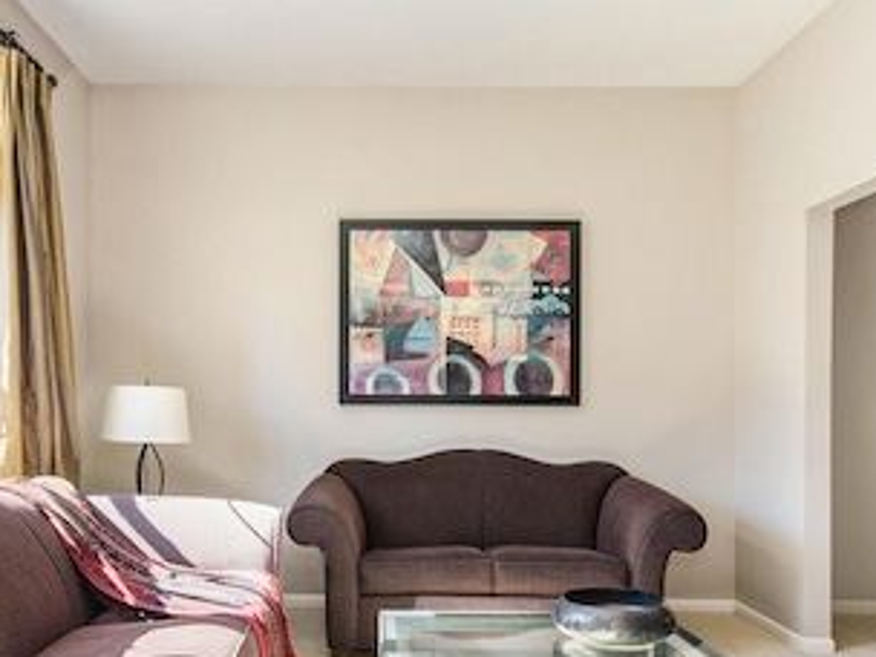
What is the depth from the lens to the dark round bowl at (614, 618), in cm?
242.2
